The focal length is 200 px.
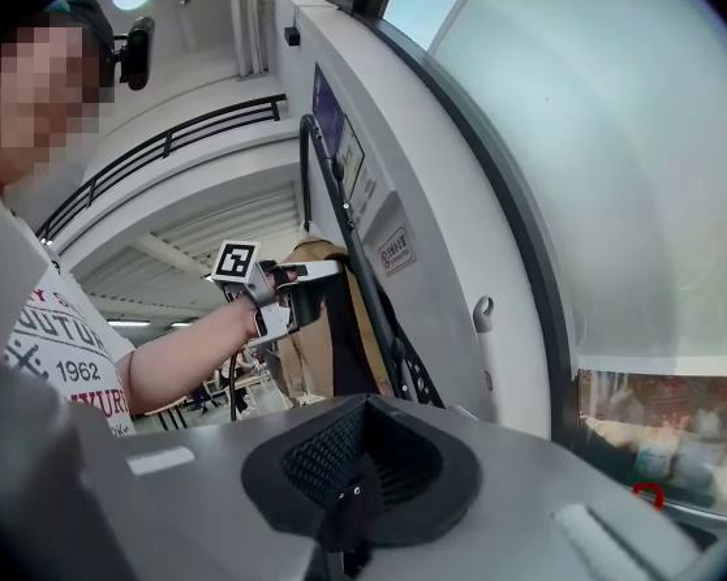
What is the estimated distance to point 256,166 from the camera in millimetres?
1452

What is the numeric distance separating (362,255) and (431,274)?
237 millimetres

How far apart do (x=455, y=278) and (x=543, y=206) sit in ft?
1.276

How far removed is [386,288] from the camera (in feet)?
2.872

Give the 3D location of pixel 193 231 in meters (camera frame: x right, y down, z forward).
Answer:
(-2.279, -0.821, 2.154)

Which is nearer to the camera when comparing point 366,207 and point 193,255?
point 366,207

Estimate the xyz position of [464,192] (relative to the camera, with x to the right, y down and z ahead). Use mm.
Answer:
(249, -249, 433)

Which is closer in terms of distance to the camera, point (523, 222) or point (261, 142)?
point (523, 222)

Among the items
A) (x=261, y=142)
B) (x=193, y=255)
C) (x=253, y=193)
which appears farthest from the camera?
(x=193, y=255)

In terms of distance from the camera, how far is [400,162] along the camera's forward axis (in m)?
0.430

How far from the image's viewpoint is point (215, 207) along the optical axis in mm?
1977

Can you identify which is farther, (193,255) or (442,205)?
(193,255)

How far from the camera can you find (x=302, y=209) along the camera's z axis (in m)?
2.619

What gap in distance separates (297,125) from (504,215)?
1908 mm

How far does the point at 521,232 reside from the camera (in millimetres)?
438

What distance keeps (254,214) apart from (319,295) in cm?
278.5

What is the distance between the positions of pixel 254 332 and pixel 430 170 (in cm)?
49.4

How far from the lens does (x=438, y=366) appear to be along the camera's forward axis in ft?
1.995

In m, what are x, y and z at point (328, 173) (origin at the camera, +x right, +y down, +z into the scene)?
(-0.058, -0.194, 0.302)

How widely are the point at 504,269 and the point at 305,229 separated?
895mm

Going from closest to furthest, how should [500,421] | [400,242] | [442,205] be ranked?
1. [500,421]
2. [442,205]
3. [400,242]

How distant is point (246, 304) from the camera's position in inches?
10.74

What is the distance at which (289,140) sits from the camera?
1532 mm
